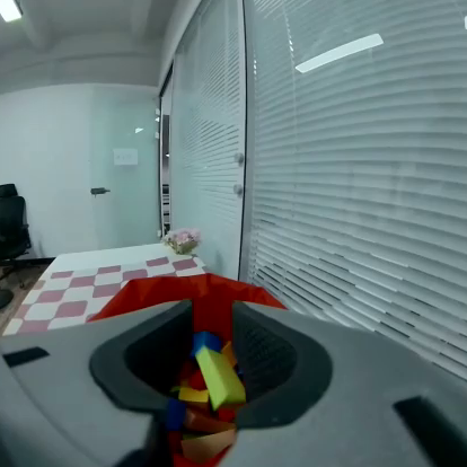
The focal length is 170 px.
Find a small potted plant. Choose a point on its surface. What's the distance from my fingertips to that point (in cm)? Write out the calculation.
Where the fingertips would meet: pixel (200, 298), depth ≈ 10.7 cm
Small potted plant: pixel (183, 240), depth ≈ 66.6 cm
Forward = object depth − fingertip depth = 66.6 − 10.7 = 55.9 cm
Right of the fingertips ≈ -10.4 cm
Down from the fingertips ≈ 3.6 cm
Total distance = √(forward² + right² + down²) = √(55.9² + (-10.4)² + 3.6²) = 57.0 cm
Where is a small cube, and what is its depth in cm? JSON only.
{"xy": [203, 338], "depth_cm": 17.9}
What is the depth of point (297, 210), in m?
0.370
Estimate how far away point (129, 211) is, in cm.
222.2
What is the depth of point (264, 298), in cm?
15.9
